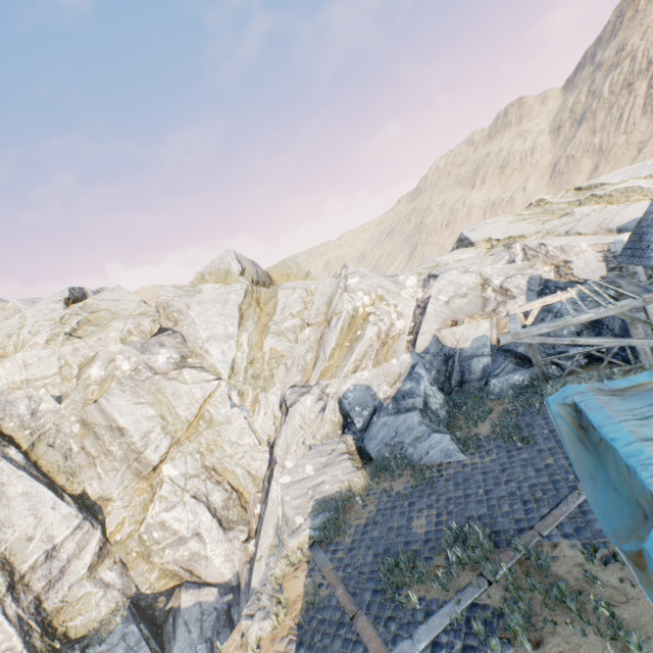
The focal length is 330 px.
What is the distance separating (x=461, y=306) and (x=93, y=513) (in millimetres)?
22463

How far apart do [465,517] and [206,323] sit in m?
18.0

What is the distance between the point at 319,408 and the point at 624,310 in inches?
462

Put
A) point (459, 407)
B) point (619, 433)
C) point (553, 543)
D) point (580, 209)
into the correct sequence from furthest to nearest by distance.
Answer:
point (580, 209) → point (459, 407) → point (553, 543) → point (619, 433)

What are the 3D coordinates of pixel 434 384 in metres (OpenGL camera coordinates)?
(4.60, -2.46, -13.95)

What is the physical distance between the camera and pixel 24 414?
62.6 feet

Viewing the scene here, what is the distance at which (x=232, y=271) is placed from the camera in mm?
24062

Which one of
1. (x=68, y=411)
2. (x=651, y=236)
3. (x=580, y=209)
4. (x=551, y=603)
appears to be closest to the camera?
(x=551, y=603)

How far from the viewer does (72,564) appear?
16.2m

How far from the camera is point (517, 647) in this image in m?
4.98

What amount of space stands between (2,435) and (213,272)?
15369 mm

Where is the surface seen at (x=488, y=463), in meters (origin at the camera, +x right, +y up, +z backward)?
(4.50, -3.82, -9.08)

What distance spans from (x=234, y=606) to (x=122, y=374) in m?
13.7

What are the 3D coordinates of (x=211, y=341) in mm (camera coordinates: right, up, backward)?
(-7169, -924, -20391)

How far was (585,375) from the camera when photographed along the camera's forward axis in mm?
10562

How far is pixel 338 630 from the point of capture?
6473mm

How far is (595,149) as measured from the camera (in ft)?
181

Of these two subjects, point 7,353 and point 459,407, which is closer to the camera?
point 459,407

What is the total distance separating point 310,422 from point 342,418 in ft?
5.96

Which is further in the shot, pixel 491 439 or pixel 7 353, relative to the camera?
pixel 7 353

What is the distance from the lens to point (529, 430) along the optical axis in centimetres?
967

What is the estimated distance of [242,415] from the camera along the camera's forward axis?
1856cm

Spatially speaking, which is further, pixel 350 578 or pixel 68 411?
pixel 68 411
